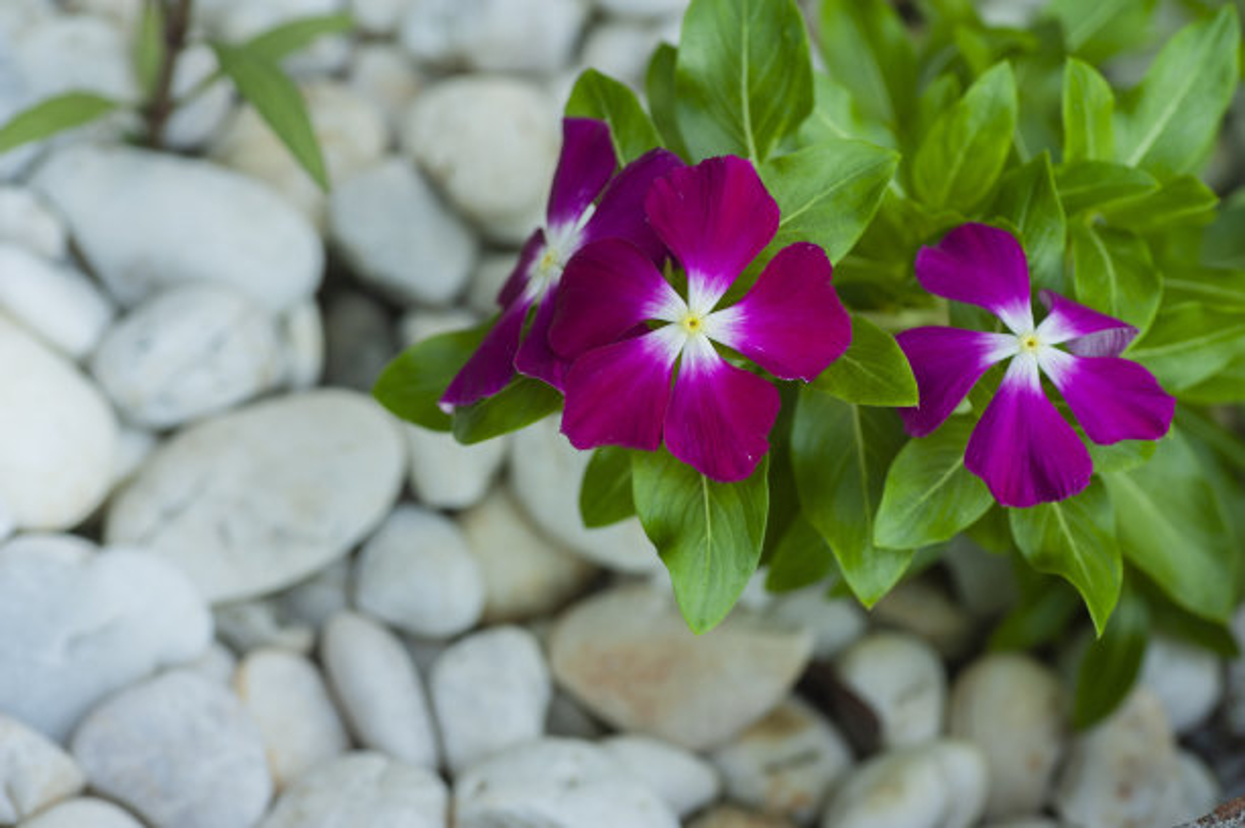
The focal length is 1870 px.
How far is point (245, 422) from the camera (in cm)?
35.3
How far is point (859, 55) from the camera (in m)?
0.343
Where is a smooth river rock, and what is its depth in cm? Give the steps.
Position in the image: (265, 491)
Endpoints: (110, 540), (403, 444)
Apparent size = sqrt((403 - 110)**2 + (540 - 444)**2) = 308 px
True size ~ 5.7 cm
Distance = focal length * true size / apparent size = 1870 * 5.7 / 308 = 34.6 cm
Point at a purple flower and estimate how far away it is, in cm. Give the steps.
Position in the image: (688, 328)
Endpoints: (615, 442), (774, 202)
Apparent size = sqrt((774 - 615)**2 + (442 - 202)**2) = 288 px
True size ~ 3.6 cm
Distance = focal length * true size / apparent size = 1870 * 3.6 / 288 = 23.4 cm
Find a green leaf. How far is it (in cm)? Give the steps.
Position in the image: (847, 485)
Endpoints: (824, 393), (873, 603)
Apparent size = sqrt((873 - 824)**2 + (603 - 393)**2) = 216 px
True size ~ 3.1 cm
Distance = focal length * true size / apparent size = 1870 * 3.1 / 216 = 26.8 cm
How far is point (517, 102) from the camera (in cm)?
39.3
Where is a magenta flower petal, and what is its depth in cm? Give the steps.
Position in the image: (713, 222)
Endpoints: (706, 310), (715, 159)
Apparent size = sqrt((715 - 706)**2 + (310 - 159)**2) = 151 px
True size ~ 1.9 cm
Distance = focal length * true size / apparent size = 1870 * 1.9 / 151 = 23.5 cm
